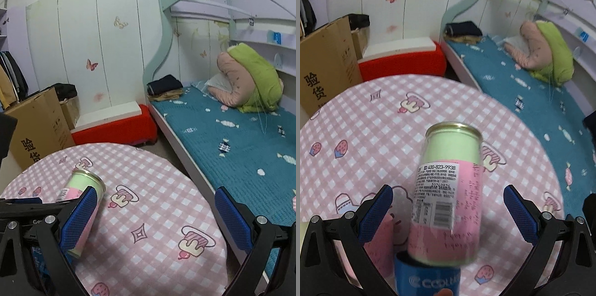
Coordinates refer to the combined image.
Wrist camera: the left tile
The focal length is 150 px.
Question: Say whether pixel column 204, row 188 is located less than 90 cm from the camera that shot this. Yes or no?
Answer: Yes

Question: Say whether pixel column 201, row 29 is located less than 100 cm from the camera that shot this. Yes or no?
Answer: No

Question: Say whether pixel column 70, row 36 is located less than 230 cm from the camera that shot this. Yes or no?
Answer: Yes

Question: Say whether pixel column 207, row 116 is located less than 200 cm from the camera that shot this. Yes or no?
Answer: Yes

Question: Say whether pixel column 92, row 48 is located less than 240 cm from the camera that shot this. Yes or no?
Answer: Yes

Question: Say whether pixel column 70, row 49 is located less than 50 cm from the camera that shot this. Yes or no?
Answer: No

